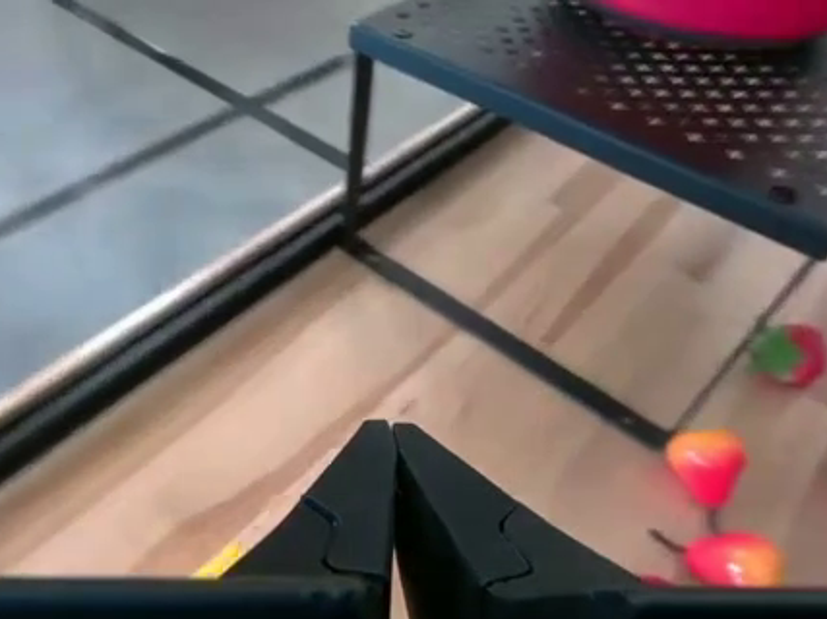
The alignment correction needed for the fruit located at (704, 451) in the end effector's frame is 0.159 metres to the right and 0.085 metres down.
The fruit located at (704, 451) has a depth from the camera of 0.287 metres.
